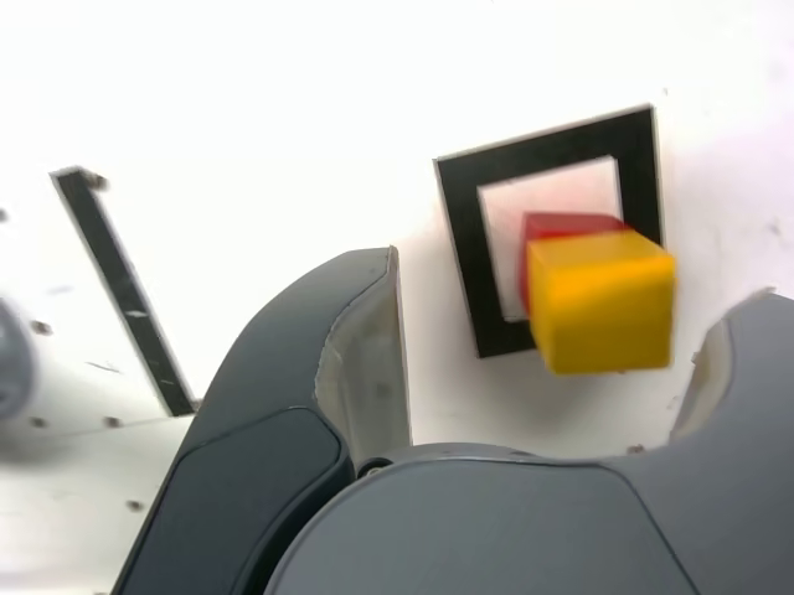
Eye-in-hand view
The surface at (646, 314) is 3.3 inches above the work surface.
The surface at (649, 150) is 0.0 inches above the work surface.
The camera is 9.2 inches above the work surface.
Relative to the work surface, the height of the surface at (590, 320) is 3.3 inches.
